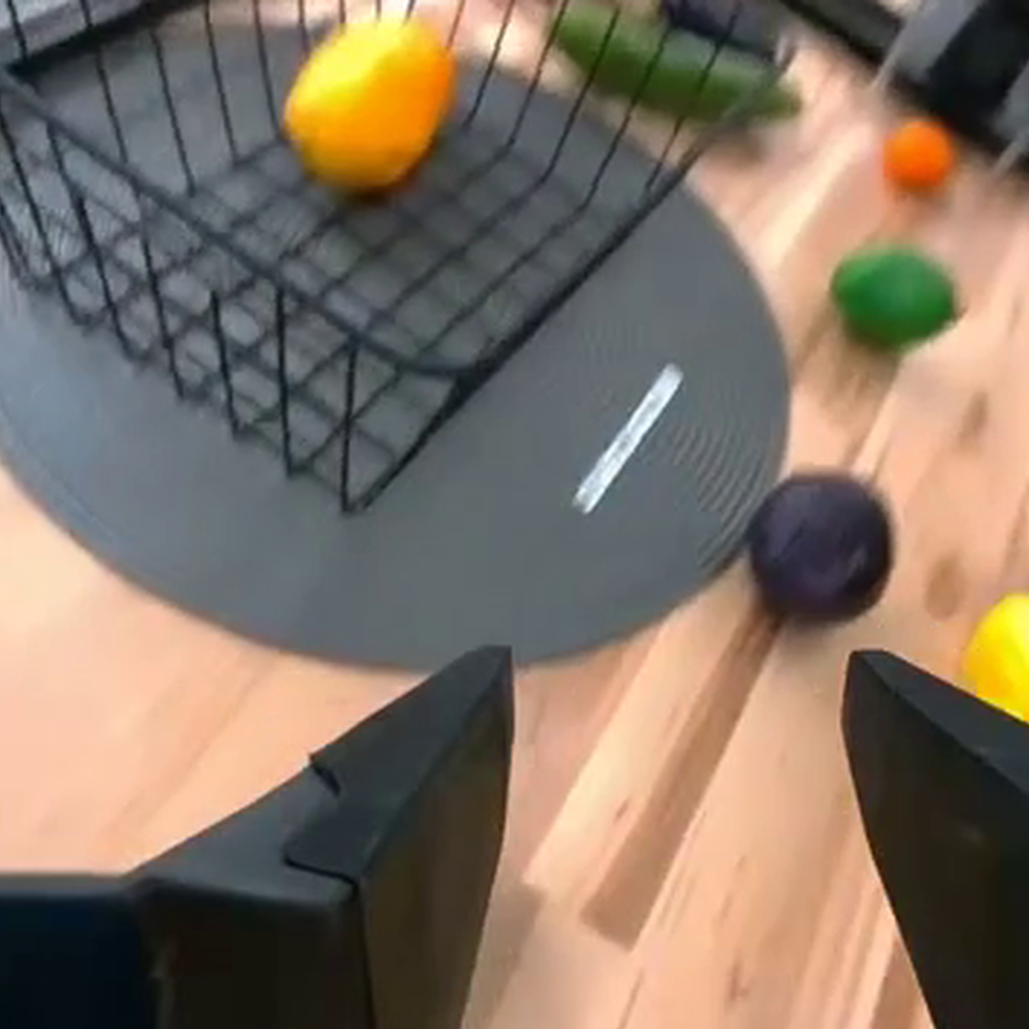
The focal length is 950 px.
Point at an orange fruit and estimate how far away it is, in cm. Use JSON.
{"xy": [917, 149], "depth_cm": 60.7}
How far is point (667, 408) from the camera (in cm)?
44.2
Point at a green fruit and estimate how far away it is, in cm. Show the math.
Pixel: (890, 289)
Endpoints: (832, 297), (954, 297)
Size in pixels = 954 - 832 = 122 px
Physical size ≈ 6.3 cm
Depth = focal length * physical size / size in pixels = 950 * 6.3 / 122 = 49.1 cm
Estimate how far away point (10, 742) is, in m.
0.283
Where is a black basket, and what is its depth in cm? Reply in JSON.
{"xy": [251, 315], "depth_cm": 38.9}
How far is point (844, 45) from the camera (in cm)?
68.6
